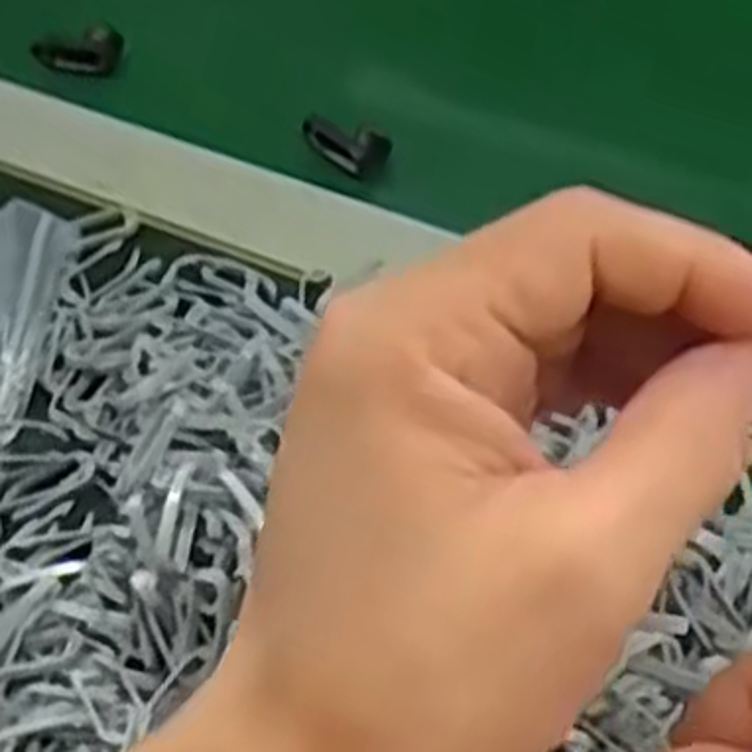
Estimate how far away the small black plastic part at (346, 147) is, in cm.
48.6
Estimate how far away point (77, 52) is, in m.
0.52
